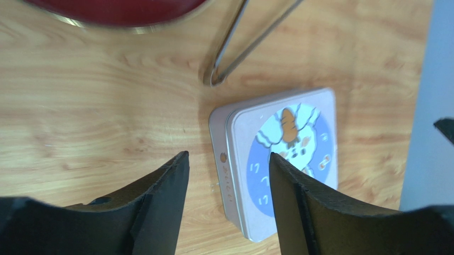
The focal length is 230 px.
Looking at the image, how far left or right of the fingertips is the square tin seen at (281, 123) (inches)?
About 2.6 in to the right.

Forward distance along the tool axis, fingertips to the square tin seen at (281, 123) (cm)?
11.7 cm forward.

